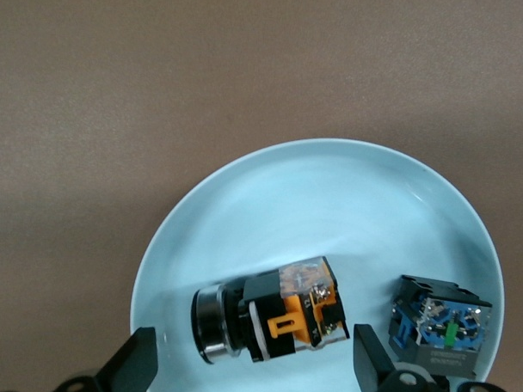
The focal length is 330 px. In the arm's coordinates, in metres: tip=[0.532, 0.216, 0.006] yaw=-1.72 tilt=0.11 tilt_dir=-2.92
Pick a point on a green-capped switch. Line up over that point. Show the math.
Green-capped switch: at (441, 327)
Spot straight below the gripper: (257, 332)
Offset right in the image ~ 0.087 m
Offset up in the image ~ 0.004 m
Image right, in the arm's axes = (cos(yaw), sin(yaw)) = (cos(-1.72), sin(-1.72)) = (-0.149, -0.989)
Image up, in the arm's axes = (-sin(yaw), cos(yaw)) = (0.989, -0.149)
Move = offset right * image right + offset up * image up = 0.087 * (-0.149, -0.989) + 0.004 * (0.989, -0.149) = (-0.009, -0.087) m
Target = tip + move = (0.532, 0.216) + (-0.009, -0.087) = (0.523, 0.129) m
Distance to move = sqrt((-0.009)**2 + (-0.087)**2) = 0.087 m
Lined up to begin with (within 0.02 m)? 0.087 >= 0.02, so no
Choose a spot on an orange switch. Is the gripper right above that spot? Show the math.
Orange switch: at (275, 310)
Spot straight below the gripper: (257, 332)
Offset right in the image ~ 0.009 m
Offset up in the image ~ 0.021 m
Image right, in the arm's axes = (cos(yaw), sin(yaw)) = (cos(-1.72), sin(-1.72)) = (-0.149, -0.989)
Image up, in the arm's axes = (-sin(yaw), cos(yaw)) = (0.989, -0.149)
Move = offset right * image right + offset up * image up = 0.009 * (-0.149, -0.989) + 0.021 * (0.989, -0.149) = (0.019, -0.012) m
Target = tip + move = (0.532, 0.216) + (0.019, -0.012) = (0.551, 0.204) m
Distance to move = sqrt(0.019**2 + (-0.012)**2) = 0.022 m
Lined up (within 0.02 m)? 0.022 >= 0.02, so no
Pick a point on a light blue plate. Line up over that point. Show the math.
Light blue plate: at (344, 203)
Spot straight below the gripper: (257, 332)
Offset right in the image ~ 0.047 m
Offset up in the image ~ 0.061 m
Image right, in the arm's axes = (cos(yaw), sin(yaw)) = (cos(-1.72), sin(-1.72)) = (-0.149, -0.989)
Image up, in the arm's axes = (-sin(yaw), cos(yaw)) = (0.989, -0.149)
Move = offset right * image right + offset up * image up = 0.047 * (-0.149, -0.989) + 0.061 * (0.989, -0.149) = (0.053, -0.056) m
Target = tip + move = (0.532, 0.216) + (0.053, -0.056) = (0.585, 0.160) m
Distance to move = sqrt(0.053**2 + (-0.056)**2) = 0.077 m
Lined up to begin with (within 0.02 m)? 0.077 >= 0.02, so no
